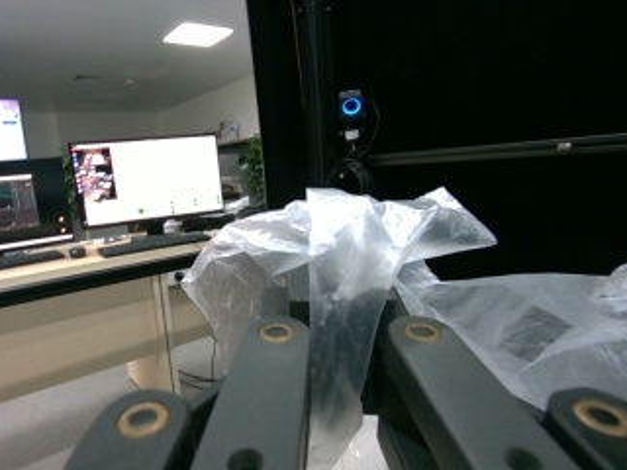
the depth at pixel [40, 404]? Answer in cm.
194.8 cm
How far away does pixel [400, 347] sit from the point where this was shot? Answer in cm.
7.0 cm
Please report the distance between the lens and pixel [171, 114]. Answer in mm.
5964 mm
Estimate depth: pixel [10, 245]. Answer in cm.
163.5 cm
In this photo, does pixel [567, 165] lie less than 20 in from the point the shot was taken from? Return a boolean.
False
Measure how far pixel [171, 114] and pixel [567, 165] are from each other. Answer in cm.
581.6 cm
